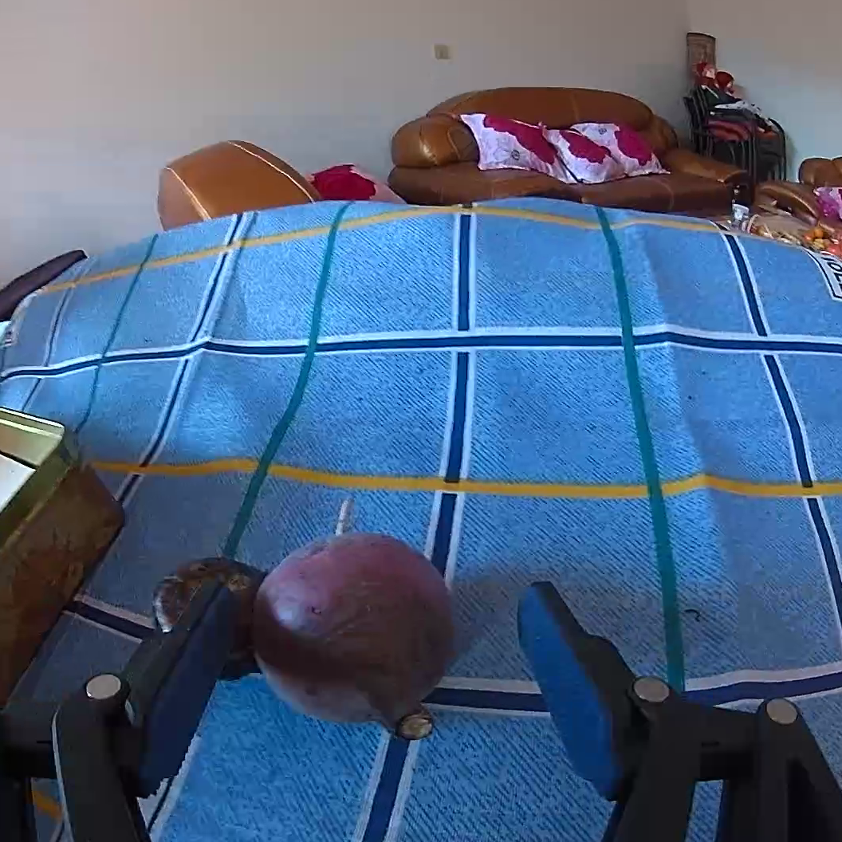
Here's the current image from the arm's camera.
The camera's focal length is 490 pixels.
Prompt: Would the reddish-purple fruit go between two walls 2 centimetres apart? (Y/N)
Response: N

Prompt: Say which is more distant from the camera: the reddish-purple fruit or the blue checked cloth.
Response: The blue checked cloth

